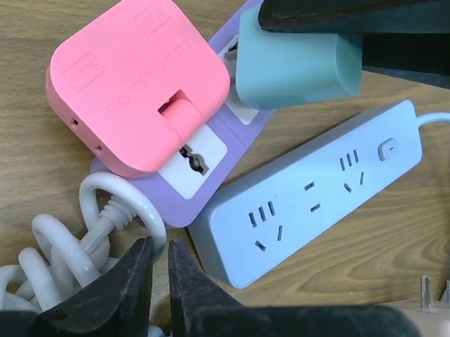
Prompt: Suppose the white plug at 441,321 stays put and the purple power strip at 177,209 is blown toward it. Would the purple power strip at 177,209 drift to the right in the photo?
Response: yes

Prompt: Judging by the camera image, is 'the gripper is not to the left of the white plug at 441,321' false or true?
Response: false

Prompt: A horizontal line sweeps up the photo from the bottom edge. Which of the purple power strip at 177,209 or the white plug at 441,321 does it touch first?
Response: the white plug

